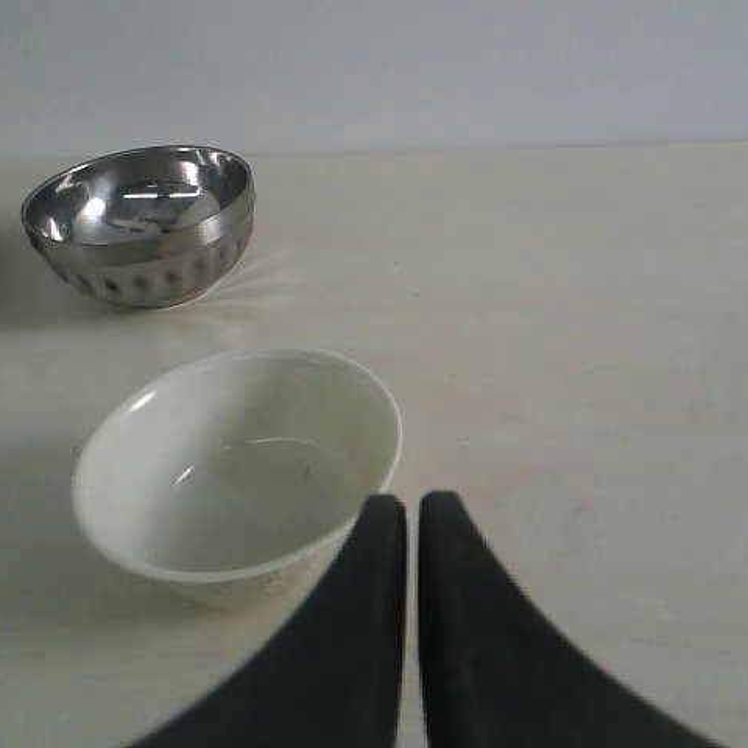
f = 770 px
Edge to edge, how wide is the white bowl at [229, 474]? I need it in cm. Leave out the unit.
12.3
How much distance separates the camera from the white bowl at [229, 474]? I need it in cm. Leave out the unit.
35.9
